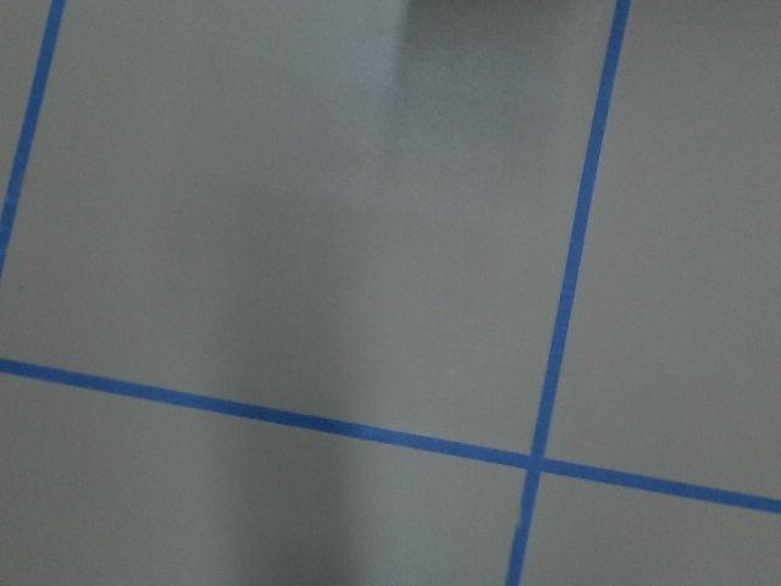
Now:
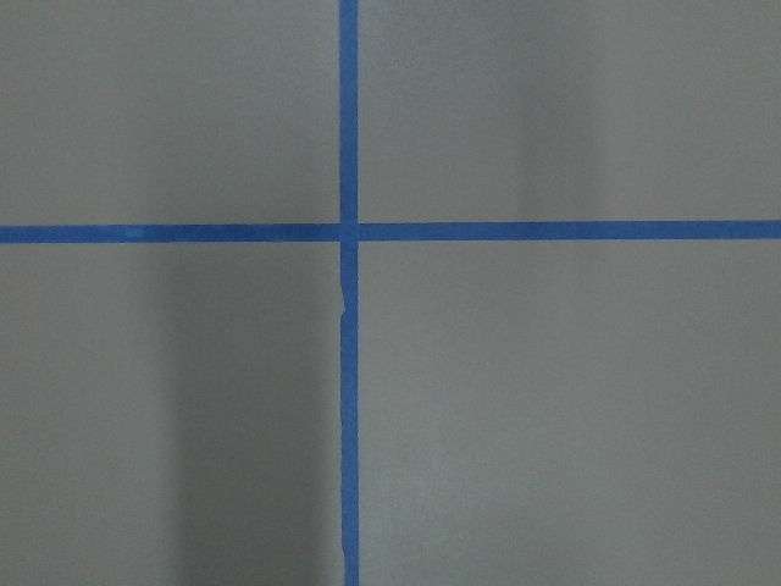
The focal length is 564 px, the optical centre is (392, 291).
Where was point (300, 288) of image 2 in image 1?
[485, 497]
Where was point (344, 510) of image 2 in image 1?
out of view
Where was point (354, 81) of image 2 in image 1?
[558, 348]
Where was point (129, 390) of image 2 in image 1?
[331, 552]
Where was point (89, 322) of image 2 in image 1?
[311, 492]
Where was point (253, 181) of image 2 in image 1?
[466, 407]
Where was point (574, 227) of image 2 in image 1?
[701, 490]
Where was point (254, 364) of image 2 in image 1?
[436, 550]
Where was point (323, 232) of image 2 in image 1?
[512, 457]
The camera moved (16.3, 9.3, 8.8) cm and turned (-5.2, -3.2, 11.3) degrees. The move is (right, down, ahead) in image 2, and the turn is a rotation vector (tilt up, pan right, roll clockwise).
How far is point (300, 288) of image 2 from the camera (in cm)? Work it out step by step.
In image 1: (485, 497)
Lens distortion: small
Without the rotation = (485, 497) rotated by (5.2, 3.2, -11.3) degrees = (548, 418)
Disparity in x = 548 − 300 = 248 px
Pixels from centre = 548 − 392 = 156 px
Depth = (focal length × move right − pixels from centre × move ahead) ÷ disparity = (564 × 16.3 − 156 × 8.8) ÷ 248 = (9193.2 − 1372.8) ÷ 248 = 7820.4 ÷ 248 = 31.5 cm
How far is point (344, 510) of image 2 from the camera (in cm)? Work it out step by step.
In image 1: out of view, so can't triangulate
Estimated depth ≈ 32.4 cm
